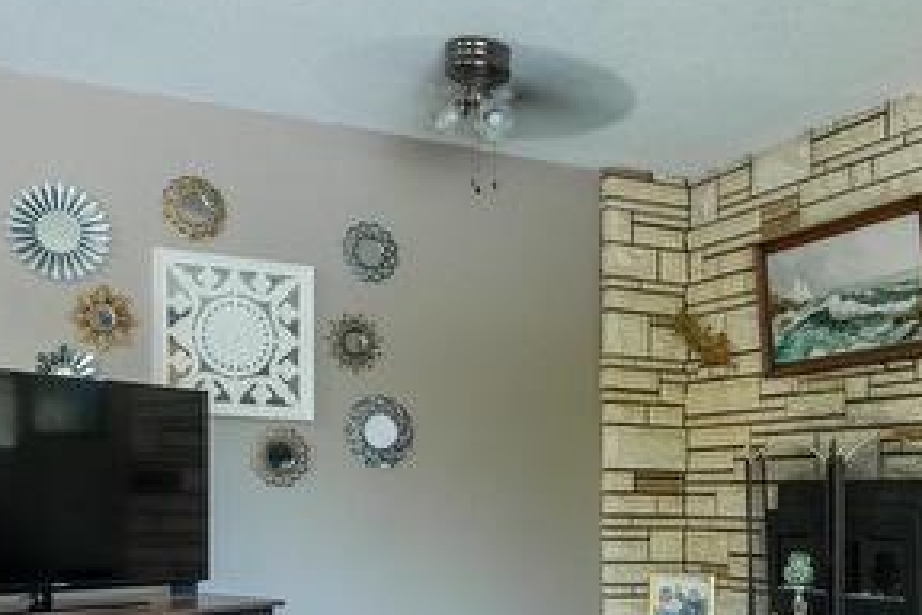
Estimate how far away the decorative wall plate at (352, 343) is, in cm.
478.7
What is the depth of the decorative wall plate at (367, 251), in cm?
483.2
